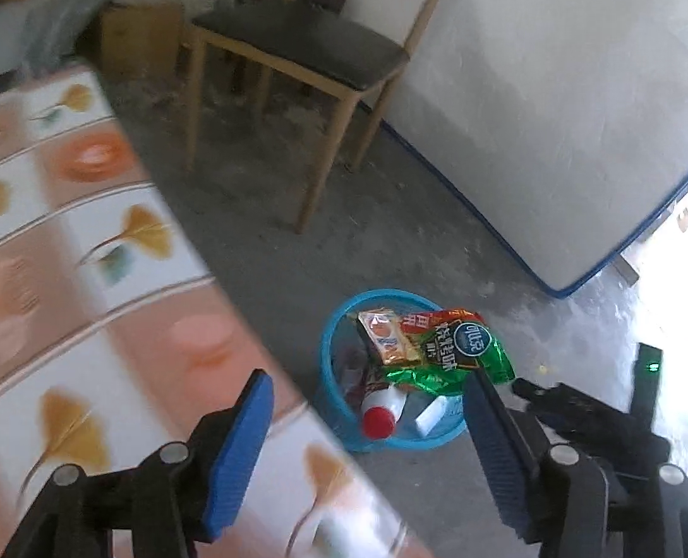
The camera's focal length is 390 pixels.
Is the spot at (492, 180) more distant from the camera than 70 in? No.
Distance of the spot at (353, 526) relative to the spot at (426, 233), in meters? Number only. 0.942
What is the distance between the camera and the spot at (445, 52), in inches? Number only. 40.0
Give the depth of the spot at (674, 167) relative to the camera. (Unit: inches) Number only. 26.9
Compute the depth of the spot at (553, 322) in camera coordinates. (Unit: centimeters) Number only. 102.8
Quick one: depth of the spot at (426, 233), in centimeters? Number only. 105.4
